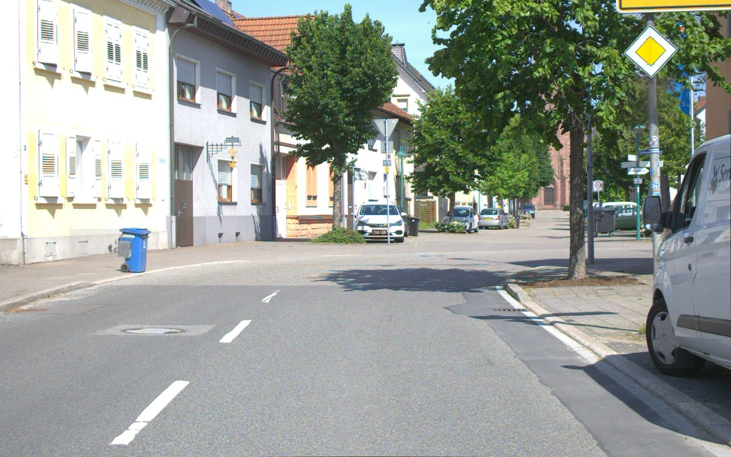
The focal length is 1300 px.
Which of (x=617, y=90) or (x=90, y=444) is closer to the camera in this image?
(x=90, y=444)

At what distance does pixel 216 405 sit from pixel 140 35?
2715 cm

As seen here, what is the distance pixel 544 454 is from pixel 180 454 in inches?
87.5

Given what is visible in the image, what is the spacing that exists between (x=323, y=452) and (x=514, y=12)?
12.4 m

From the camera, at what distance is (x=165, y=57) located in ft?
124

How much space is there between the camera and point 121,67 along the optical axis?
34394 millimetres

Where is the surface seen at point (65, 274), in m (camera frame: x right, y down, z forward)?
(-6.03, 1.01, 26.46)

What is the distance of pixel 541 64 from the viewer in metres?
23.7

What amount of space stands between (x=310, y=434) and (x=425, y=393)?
6.68ft

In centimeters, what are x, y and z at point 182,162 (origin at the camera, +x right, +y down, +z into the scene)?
(-533, -182, 3856)

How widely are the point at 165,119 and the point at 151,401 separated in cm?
2824

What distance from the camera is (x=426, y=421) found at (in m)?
9.10

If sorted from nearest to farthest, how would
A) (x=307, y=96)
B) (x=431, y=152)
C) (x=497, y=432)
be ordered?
(x=497, y=432) < (x=307, y=96) < (x=431, y=152)

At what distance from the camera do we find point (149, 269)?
2745cm

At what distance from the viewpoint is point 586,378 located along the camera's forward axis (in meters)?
11.4

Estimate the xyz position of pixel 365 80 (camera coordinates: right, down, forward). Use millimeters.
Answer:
(88, -4819, 44221)

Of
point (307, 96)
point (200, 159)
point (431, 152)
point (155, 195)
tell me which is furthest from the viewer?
point (431, 152)

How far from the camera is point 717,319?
9.48 meters

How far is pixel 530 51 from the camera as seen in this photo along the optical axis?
2017 centimetres

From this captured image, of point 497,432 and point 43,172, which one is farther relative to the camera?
point 43,172

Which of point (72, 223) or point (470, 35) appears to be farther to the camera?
point (72, 223)

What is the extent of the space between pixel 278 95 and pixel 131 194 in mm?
16030

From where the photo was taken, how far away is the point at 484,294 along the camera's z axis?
21.6 metres
